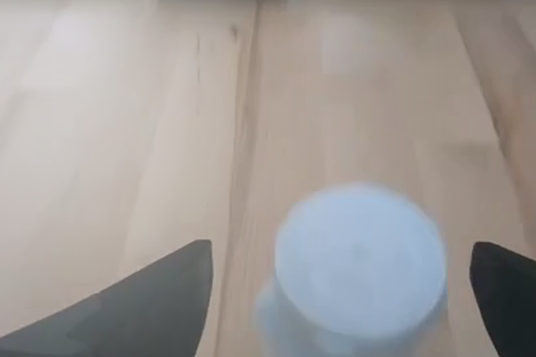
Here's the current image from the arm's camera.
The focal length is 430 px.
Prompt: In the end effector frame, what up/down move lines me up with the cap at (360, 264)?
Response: 0.7 cm up

